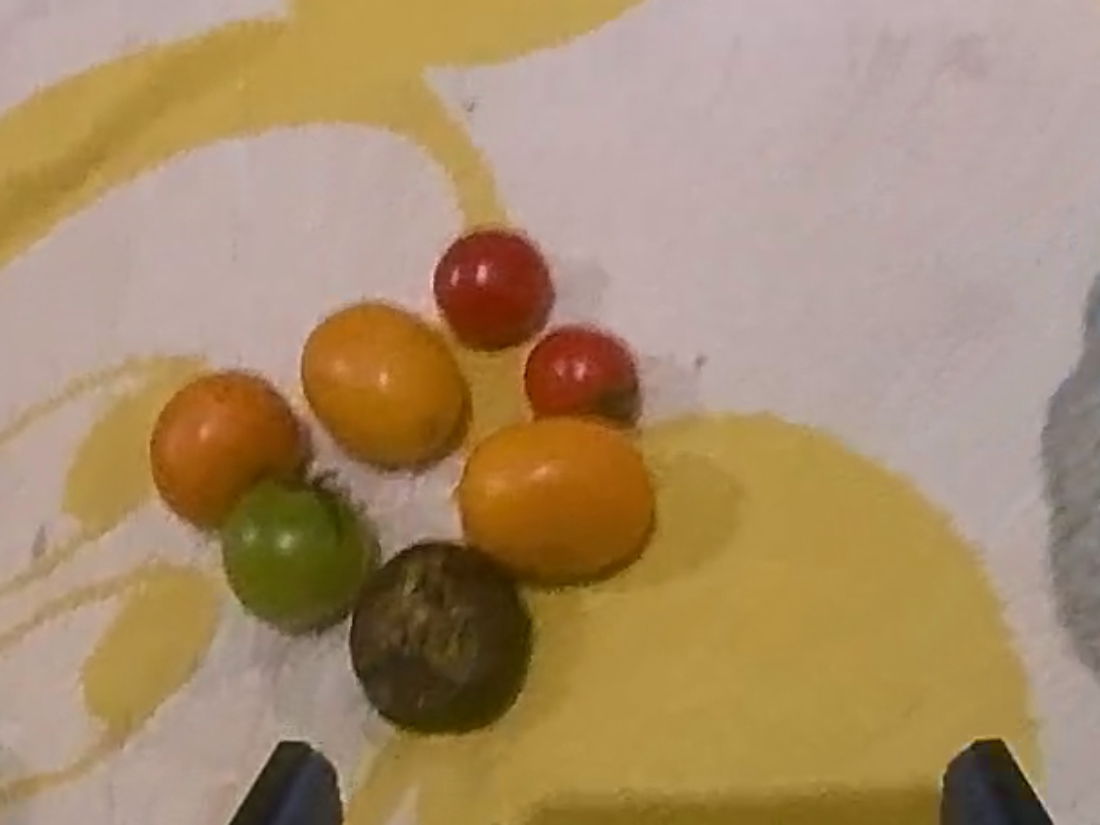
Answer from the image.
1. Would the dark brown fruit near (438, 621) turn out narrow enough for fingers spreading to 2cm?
No
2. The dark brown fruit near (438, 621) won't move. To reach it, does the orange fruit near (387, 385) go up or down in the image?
Down
